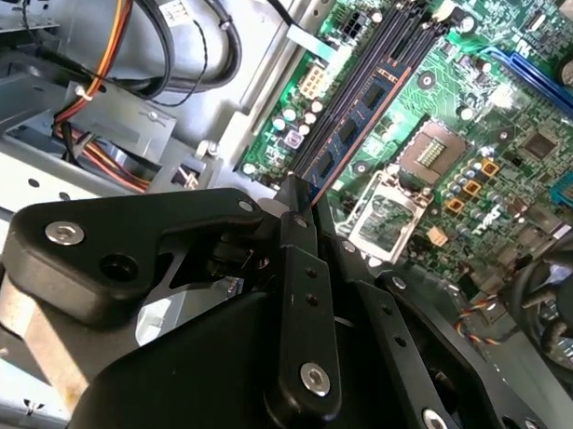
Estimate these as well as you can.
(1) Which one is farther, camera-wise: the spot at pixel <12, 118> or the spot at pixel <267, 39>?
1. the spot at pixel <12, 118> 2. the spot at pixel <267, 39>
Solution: 2.
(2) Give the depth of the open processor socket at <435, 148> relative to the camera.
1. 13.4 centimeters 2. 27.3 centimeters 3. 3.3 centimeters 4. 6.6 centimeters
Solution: 2.
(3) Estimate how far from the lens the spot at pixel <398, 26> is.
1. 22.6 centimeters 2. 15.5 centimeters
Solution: 1.
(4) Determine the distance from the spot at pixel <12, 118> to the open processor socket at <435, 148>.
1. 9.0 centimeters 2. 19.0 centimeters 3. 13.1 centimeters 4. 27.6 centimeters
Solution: 4.
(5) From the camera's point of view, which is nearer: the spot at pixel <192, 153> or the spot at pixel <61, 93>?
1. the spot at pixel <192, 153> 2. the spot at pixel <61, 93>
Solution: 2.
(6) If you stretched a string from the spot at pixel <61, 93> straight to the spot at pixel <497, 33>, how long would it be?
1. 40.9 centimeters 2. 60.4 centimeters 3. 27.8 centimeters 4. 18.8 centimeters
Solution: 3.
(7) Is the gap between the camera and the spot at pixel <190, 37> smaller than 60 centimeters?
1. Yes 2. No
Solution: 1.
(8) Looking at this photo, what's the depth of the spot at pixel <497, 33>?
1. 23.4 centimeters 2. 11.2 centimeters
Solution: 1.
